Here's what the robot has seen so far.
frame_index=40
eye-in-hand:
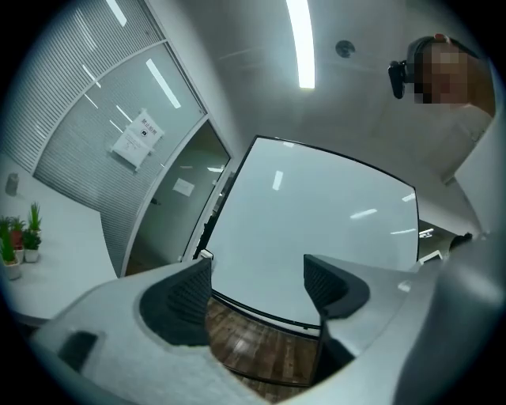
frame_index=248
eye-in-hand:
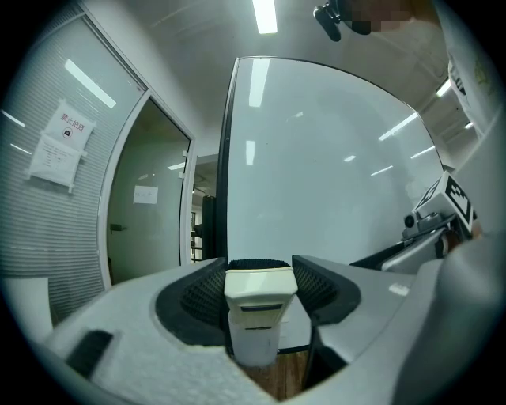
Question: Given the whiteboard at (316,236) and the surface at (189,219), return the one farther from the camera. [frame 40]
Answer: The surface at (189,219).

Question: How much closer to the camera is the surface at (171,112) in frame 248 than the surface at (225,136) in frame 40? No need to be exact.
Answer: 0.8 m.

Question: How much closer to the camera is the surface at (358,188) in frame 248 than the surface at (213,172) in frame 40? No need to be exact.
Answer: 1.7 m.

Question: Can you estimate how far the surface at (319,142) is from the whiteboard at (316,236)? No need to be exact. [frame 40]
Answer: 2.0 m.

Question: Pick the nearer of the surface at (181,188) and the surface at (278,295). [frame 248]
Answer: The surface at (278,295).

